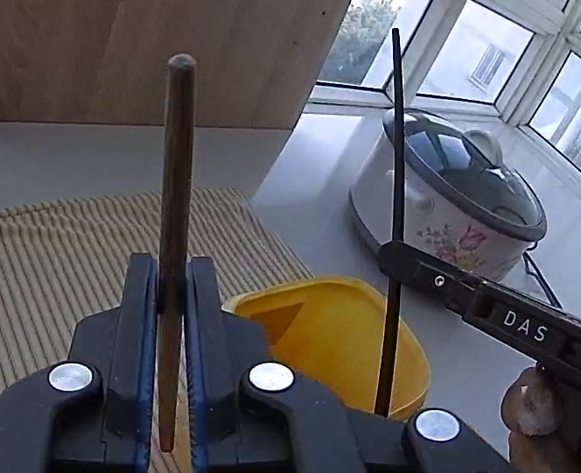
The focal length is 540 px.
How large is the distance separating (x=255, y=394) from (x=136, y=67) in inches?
24.13

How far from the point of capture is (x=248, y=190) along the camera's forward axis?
2.279 ft

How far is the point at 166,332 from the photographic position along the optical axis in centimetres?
11.6

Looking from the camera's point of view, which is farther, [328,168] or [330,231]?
[328,168]

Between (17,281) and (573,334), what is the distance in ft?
1.323

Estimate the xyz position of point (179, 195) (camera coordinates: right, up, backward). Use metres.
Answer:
(-0.022, 0.008, -0.106)

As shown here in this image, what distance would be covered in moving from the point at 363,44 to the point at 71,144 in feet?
2.252

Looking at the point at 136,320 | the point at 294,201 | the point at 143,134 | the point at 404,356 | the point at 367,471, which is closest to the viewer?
the point at 367,471

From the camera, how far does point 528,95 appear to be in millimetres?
1684

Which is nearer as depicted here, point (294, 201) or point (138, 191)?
point (138, 191)

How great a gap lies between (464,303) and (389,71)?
3.421ft

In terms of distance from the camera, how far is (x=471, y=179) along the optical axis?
2.120 ft

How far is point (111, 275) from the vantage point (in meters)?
0.470

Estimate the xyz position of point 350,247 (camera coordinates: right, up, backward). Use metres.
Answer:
(0.079, -0.015, -0.708)

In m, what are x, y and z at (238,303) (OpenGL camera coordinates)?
(-0.031, -0.041, -0.327)

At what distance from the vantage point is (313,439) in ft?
0.244

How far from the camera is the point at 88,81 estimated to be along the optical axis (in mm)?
589

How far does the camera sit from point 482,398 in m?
0.607

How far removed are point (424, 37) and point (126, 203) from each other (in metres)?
0.842

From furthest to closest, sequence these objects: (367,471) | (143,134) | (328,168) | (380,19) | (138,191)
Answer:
1. (380,19)
2. (328,168)
3. (143,134)
4. (138,191)
5. (367,471)

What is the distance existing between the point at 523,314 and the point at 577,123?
174.1cm

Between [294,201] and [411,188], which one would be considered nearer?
[411,188]

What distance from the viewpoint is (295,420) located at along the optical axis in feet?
0.255
